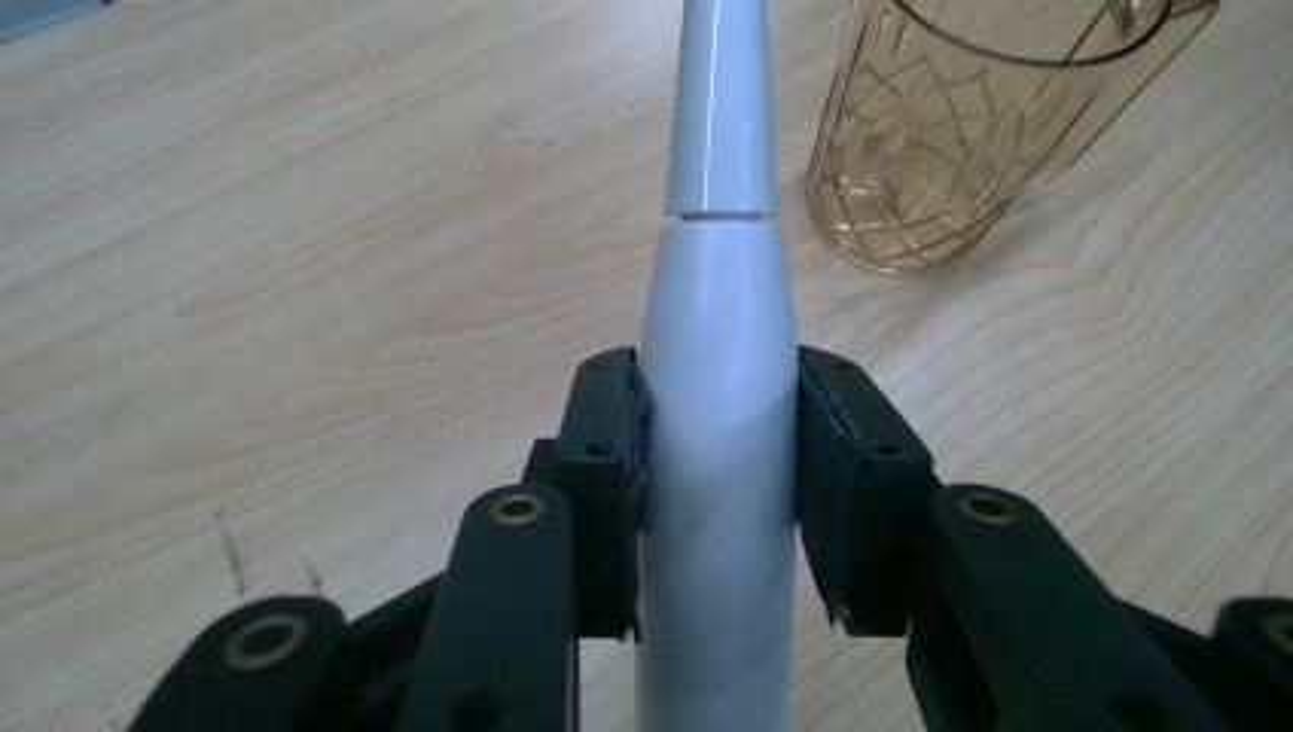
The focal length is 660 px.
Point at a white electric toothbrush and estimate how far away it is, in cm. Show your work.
Position in the image: (721, 364)
Edge pixels: (641, 365), (797, 366)
Size in the image = √((797 − 641)² + (366 − 365)²) = 156 px
True size ≈ 2.2 cm
Depth = focal length × true size / size in the image = 660 × 2.2 / 156 = 9.3 cm
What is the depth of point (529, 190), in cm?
26.5
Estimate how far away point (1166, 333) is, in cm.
23.8
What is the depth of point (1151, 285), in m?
0.25
